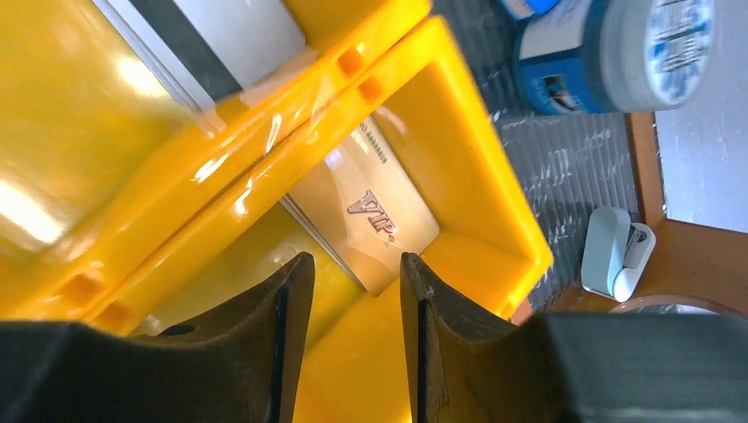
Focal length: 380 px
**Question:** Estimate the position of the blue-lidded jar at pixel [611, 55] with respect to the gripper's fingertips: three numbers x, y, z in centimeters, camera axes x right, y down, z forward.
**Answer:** (11.6, -9.1, 2.3)

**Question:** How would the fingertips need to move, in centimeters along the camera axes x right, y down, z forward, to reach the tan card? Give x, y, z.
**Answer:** (-0.1, -2.3, 4.3)

